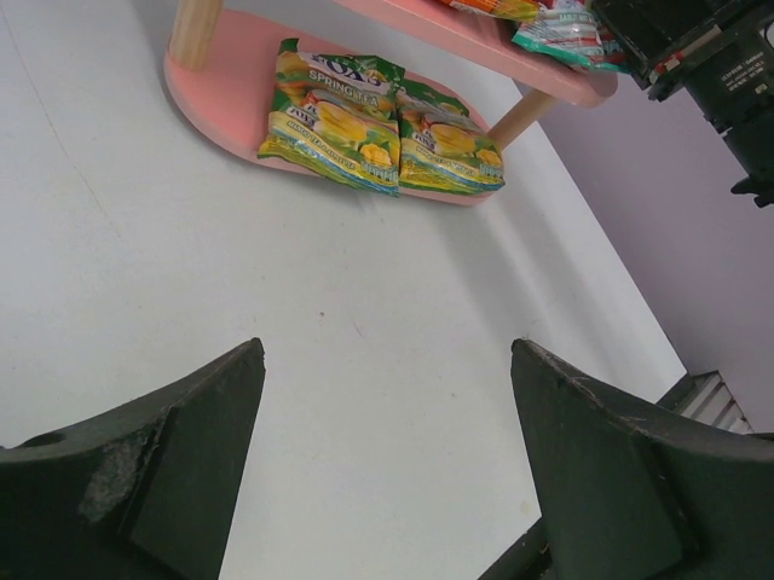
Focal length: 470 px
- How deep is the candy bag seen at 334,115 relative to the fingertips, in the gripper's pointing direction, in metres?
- 0.313 metres
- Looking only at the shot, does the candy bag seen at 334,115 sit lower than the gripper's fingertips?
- no
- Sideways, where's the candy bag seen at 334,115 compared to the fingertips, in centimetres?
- 4.8 centimetres to the left
